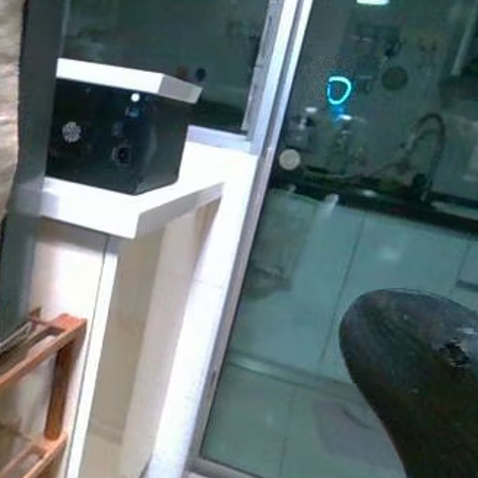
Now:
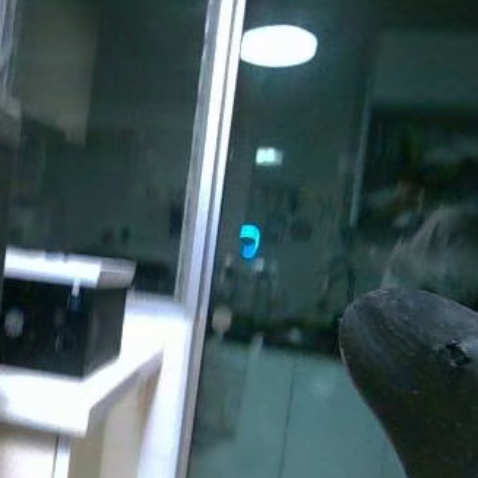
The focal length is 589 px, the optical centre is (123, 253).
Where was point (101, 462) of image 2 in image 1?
[149, 281]
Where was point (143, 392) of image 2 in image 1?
[200, 227]
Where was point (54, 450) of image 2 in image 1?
[103, 254]
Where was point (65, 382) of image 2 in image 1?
[117, 195]
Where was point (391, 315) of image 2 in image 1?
on the gripper
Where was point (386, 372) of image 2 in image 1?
on the gripper
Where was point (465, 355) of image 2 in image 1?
on the gripper
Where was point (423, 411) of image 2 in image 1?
on the gripper
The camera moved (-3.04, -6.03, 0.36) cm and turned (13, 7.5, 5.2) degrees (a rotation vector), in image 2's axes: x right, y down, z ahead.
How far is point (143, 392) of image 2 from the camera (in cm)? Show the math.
Match in image 1: (200, 227)
Lens distortion: small
With the camera's turn undone = (200, 227) rotated by (-13, -7.5, -5.2) degrees = (126, 358)
Disparity in y = 358 - 392 = -34 px
Pixels from centre = 358 - 253 = 105 px
Depth = (focal length * move down - pixels from centre * move ahead) / disparity = (589 * (-6.03) - 105 * 0.36) / (-34) = (-3551.67 - 37.8) / (-34) = -3589.47 / (-34) = 105.6 cm
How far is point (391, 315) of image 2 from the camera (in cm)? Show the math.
Match in image 1: it moves with the camera, so can't triangulate
Estimated depth: about 8.7 cm
